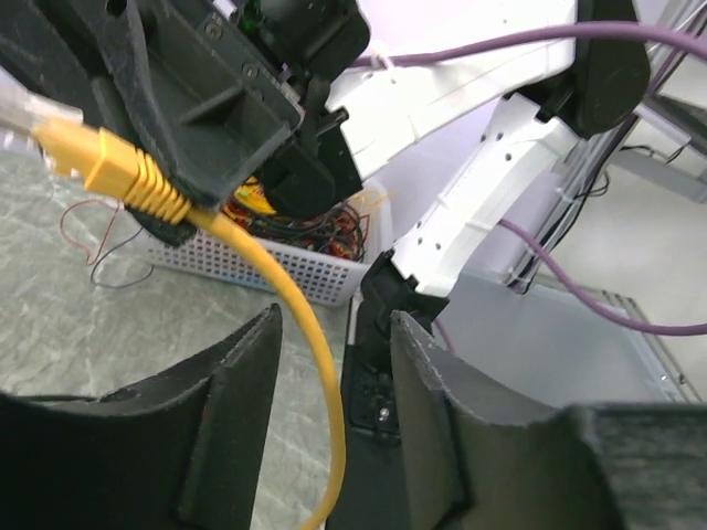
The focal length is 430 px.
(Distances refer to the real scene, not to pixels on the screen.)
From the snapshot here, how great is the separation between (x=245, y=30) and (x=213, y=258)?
35.9 centimetres

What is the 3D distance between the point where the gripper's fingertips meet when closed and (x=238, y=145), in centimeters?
6.9

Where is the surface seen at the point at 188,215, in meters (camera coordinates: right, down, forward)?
(-0.040, -0.013, 0.105)

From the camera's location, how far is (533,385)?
0.604 metres

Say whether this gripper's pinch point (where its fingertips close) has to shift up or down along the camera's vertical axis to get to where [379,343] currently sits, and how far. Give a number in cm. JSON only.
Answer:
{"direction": "down", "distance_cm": 6.7}

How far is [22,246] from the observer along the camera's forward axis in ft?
1.743

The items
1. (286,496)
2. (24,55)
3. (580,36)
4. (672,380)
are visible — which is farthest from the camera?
(672,380)

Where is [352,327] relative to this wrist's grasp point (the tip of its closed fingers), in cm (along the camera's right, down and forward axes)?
(0.7, 6.2, 42.8)

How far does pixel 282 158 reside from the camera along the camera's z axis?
0.843ft

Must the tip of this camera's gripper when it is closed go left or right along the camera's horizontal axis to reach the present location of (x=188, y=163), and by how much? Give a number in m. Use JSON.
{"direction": "left", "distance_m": 0.034}

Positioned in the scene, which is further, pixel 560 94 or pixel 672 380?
pixel 672 380

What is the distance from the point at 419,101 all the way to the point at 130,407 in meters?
0.275

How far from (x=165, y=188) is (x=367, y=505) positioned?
38.9 centimetres

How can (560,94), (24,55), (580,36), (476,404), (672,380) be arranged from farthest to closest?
(672,380) > (560,94) > (580,36) > (24,55) > (476,404)

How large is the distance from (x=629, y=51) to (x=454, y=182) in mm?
160

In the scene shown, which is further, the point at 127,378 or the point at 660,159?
the point at 660,159

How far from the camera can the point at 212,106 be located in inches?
5.61

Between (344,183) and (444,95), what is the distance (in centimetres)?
9.2

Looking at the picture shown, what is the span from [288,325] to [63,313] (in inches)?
9.94

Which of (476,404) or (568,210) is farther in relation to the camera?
(568,210)

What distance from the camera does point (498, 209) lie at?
39.4 centimetres

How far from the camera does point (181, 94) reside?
0.147 m

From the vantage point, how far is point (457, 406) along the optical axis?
0.069m

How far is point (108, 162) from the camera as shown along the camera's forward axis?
0.087 m

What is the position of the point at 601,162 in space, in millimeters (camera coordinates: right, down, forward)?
(357, -150, 613)

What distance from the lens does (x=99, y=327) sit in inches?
18.57

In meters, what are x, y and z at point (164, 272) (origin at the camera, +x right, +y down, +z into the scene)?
(-0.246, 0.006, 0.565)
